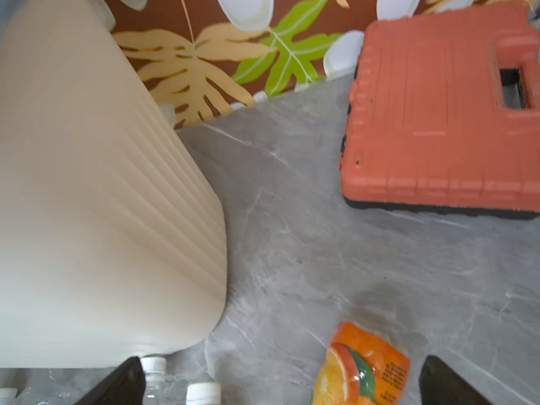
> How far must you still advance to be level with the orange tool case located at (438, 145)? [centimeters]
Approx. 20.9 cm.
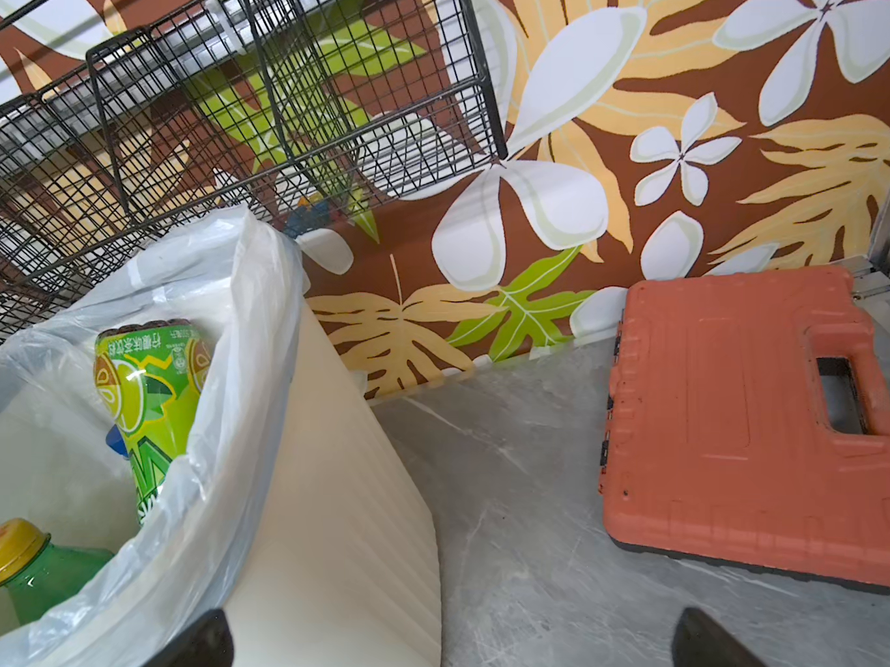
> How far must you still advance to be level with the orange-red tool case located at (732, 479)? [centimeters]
Approx. 19.4 cm.
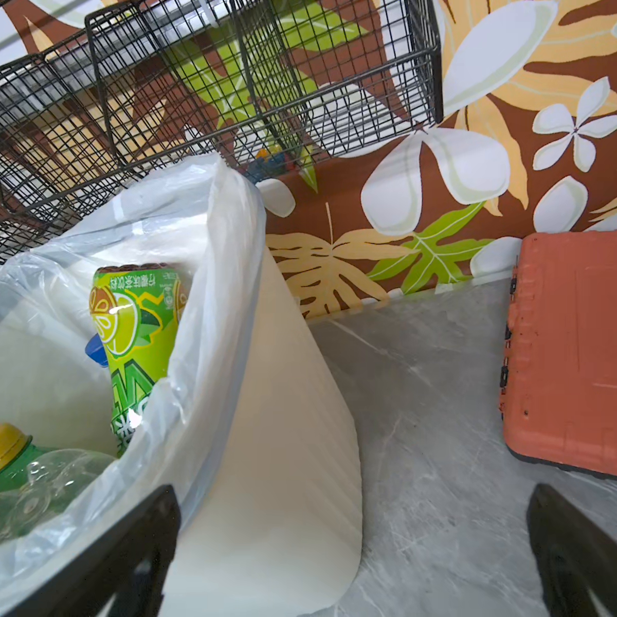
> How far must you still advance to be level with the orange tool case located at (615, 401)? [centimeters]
Approx. 16.9 cm.
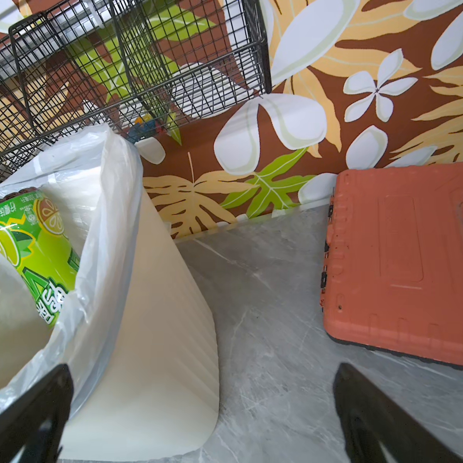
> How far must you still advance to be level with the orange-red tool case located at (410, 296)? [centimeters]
Approx. 17.0 cm.
